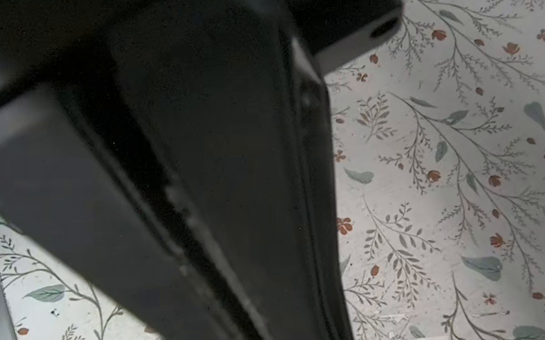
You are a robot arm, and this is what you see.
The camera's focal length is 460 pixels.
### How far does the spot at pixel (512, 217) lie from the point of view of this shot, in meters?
0.37

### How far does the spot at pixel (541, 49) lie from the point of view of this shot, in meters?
0.46

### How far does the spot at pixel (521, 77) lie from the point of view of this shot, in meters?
0.45

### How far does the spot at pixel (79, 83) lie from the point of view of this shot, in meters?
0.07

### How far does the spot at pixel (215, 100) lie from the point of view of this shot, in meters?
0.06

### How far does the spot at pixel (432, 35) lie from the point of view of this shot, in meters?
0.50

